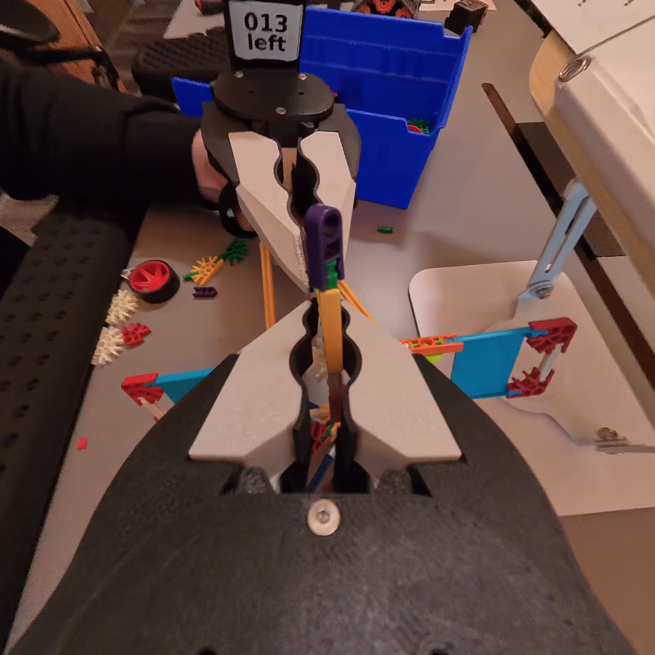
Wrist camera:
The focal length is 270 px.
1. I'm trying to tell which is farther from the camera, the red wheel at column 154, row 279 or the blue bin at column 383, row 117.
The red wheel.
2. I'm trying to tell which is farther from the camera, the black perforated mat at column 46, row 319 or the purple connector at column 324, row 244.
The black perforated mat.
3. I'm trying to tell which is farther from the camera, the surface at column 564, row 363 or the surface at column 378, row 63.
The surface at column 378, row 63.
4. I'm trying to tell which is farther from the camera, the surface at column 536, row 421 or the surface at column 635, row 325.
The surface at column 635, row 325.
5. Find the distance between the surface at column 187, row 344 and the camera.
266 mm.
6. Estimate the true distance between the purple connector at column 324, row 244 and the red wheel at column 154, row 279.
267 mm.
7. Quick one: depth of the surface at column 116, row 280?
290 mm.
